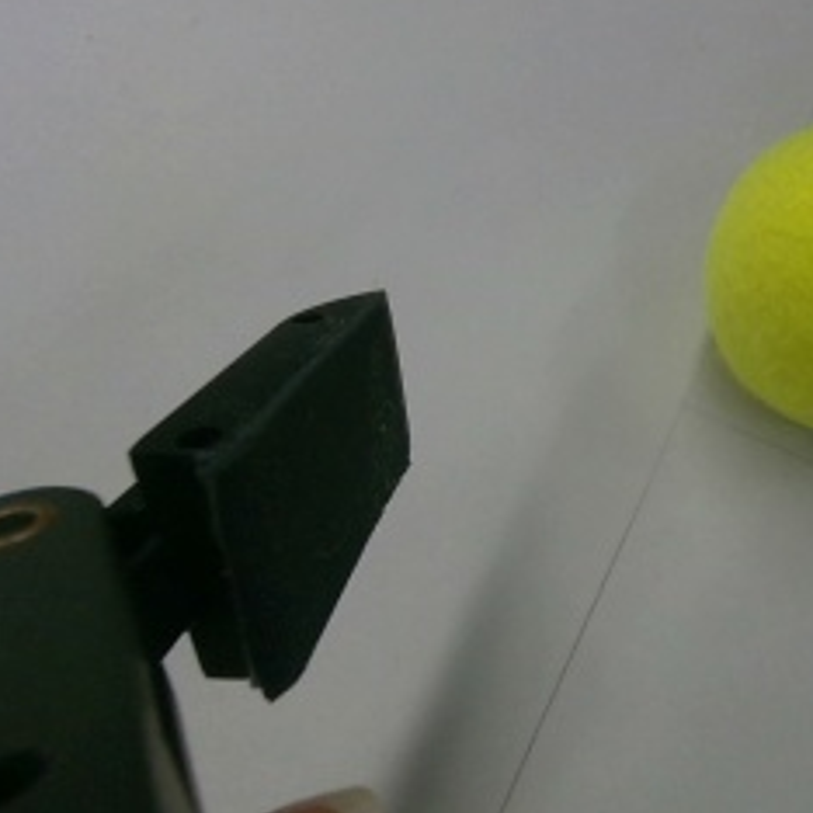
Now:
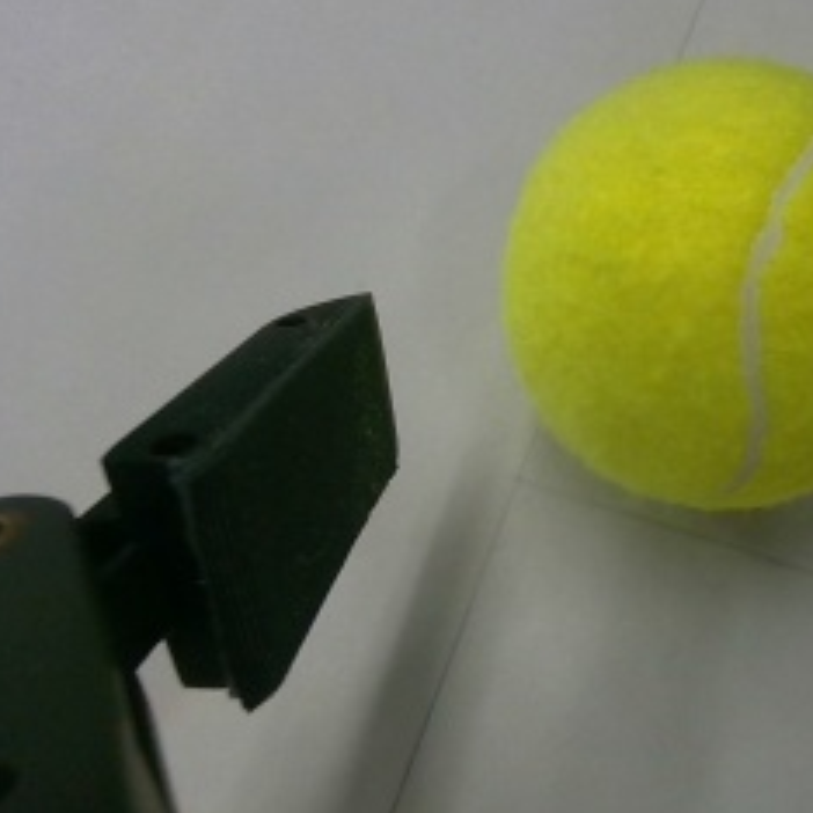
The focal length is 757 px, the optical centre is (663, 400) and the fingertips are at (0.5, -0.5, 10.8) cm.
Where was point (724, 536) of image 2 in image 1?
out of view
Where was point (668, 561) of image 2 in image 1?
[788, 481]
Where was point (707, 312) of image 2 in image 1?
out of view
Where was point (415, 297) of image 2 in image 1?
[611, 266]
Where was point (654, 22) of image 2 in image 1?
[796, 87]
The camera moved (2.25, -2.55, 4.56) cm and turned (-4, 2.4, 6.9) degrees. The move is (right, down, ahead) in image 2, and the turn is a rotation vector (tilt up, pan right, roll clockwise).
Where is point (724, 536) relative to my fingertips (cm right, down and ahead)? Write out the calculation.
In image 1: out of view, so can't triangulate
Depth ≈ 13.5 cm
Right of the camera = (x - centre x) × depth / focal length = (724 - 663) × 13.5 / 757 = 1.1 cm
Down from the camera = (y - centre y) × depth / focal length = (536 - 400) × 13.5 / 757 = 2.4 cm
Offset = (right, down, depth) - fingertips = (1.1, 2.4, 13.5) - (0.5, -0.5, 10.8) = (0.6, 2.9, 2.7) cm
Between the fingers? no
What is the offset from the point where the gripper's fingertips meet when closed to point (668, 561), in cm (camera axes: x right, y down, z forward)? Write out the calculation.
In image 1: (788, 481)
Lens distortion: small
Corrected for the turn = (788, 481) rotated by (4, -2.4, -6.9) degrees = (761, 414)
Disparity in y = 414 - 561 = -147 px
Pixels from centre = 414 - 400 = 14 px
Depth = (focal length × move down - pixels from centre × move ahead) / disparity = (757 × (-2.55) - 14 × 4.56) / (-147) = (-1930.35 - 63.84) / (-147) = -1994.19 / (-147) = 13.6 cm
Right of the camera = (x - centre x) × depth / focal length = (668 - 663) × 13.6 / 757 = 0.1 cm
Down from the camera = (y - centre y) × depth / focal length = (561 - 400) × 13.6 / 757 = 2.9 cm
Offset = (right, down, depth) - fingertips = (0.1, 2.9, 13.6) - (0.5, -0.5, 10.8) = (-0.4, 3.4, 2.8) cm
Between the fingers? no
